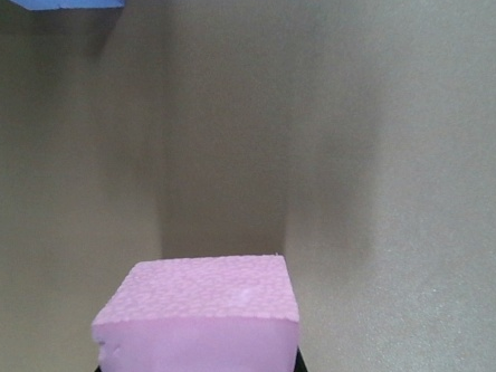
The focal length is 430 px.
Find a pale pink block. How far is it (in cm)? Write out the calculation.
Position in the image: (196, 335)
Edge pixels: (99, 359), (294, 359)
Size in the image = 294 - 99 = 195 px
Actual size ≈ 5.8 cm
Depth = focal length × actual size / size in the image = 430 × 5.8 / 195 = 12.8 cm
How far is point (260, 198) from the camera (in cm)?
21.3
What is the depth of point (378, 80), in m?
0.196
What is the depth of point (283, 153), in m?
0.209
